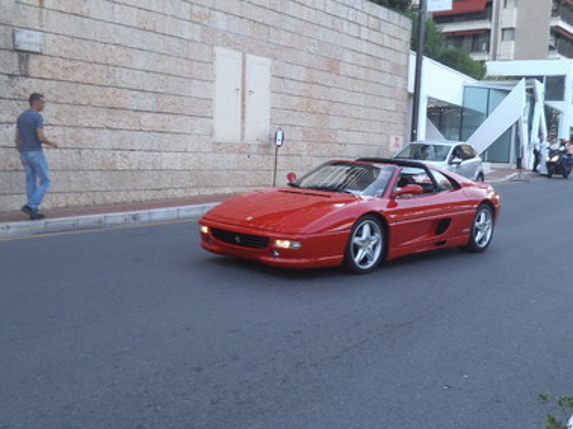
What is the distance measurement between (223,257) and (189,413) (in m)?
4.04

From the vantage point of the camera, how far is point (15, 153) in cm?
1049

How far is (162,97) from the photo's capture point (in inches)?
511

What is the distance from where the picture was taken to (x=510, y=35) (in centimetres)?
5419

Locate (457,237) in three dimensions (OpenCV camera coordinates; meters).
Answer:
(2.20, 0.30, 8.00)

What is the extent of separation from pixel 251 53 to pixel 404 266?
928 cm

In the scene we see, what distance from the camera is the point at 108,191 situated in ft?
39.5

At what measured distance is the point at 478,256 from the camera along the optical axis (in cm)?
821

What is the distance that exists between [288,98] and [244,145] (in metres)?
2.13

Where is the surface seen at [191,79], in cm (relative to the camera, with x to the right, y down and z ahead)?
(-205, -292, 1361)

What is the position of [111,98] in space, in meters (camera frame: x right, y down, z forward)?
(-3.30, -2.19, 11.96)

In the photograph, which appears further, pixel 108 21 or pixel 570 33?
pixel 570 33

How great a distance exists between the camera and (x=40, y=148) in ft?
31.0

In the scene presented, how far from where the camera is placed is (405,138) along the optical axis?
2361 cm

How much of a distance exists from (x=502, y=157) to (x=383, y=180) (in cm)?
2737

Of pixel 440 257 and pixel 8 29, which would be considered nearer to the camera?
pixel 440 257

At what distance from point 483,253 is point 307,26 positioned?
1043cm

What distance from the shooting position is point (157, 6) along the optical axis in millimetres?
12762

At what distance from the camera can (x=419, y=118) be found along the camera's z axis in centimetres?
2213

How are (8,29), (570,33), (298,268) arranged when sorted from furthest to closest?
(570,33) > (8,29) > (298,268)

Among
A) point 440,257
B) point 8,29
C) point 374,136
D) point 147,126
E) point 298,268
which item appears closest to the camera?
point 298,268

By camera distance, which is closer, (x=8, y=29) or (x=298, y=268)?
(x=298, y=268)

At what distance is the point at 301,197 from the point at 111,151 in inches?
246
